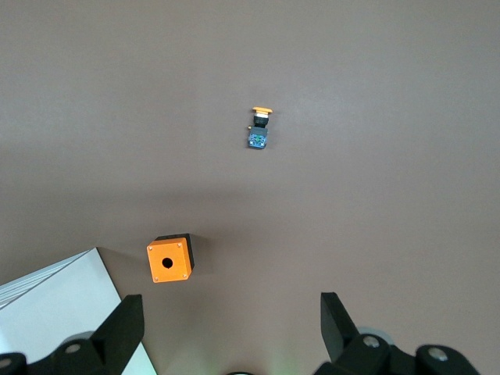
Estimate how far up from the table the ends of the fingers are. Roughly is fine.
around 47 centimetres
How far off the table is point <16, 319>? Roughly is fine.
around 25 centimetres
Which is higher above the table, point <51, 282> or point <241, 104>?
point <51, 282>
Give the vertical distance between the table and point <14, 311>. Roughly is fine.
around 24 centimetres
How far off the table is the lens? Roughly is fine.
around 62 centimetres
